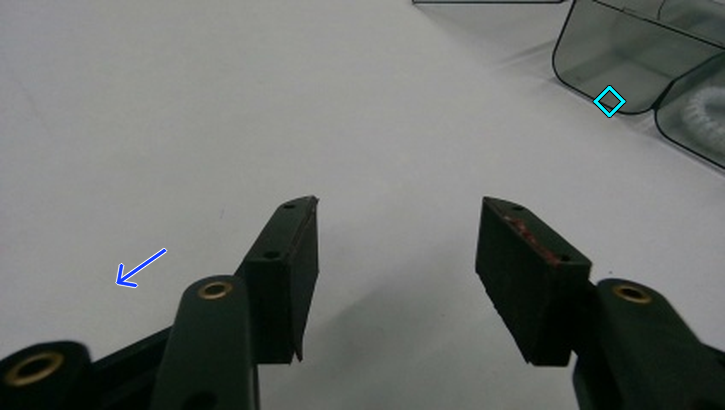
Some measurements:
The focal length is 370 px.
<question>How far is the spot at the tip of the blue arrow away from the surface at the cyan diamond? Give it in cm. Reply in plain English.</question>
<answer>31.3cm or so.</answer>
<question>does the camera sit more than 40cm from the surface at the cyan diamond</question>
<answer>no</answer>
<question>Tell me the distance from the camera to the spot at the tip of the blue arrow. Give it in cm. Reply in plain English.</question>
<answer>I'd say 14.3cm.</answer>
